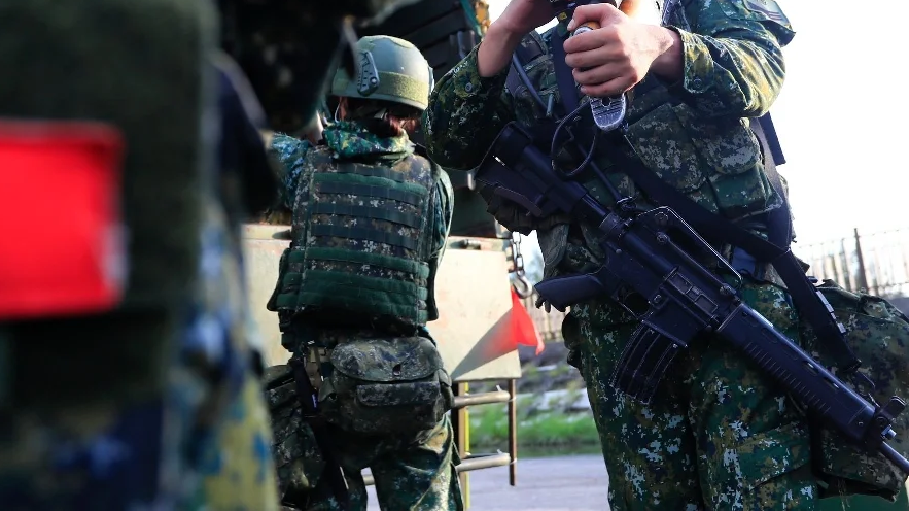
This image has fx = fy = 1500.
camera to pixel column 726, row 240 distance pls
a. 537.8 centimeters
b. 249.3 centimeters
b.
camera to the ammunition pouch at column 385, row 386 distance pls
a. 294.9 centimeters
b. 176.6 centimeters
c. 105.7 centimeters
a.
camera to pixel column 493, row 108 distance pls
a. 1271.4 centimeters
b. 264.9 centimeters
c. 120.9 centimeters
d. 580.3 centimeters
b.
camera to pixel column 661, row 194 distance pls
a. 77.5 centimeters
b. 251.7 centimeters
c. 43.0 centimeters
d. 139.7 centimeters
b.
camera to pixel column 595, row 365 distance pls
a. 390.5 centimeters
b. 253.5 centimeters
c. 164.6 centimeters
b.
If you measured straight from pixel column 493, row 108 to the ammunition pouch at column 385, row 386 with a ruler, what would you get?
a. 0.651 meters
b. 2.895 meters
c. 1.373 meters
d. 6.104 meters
a.
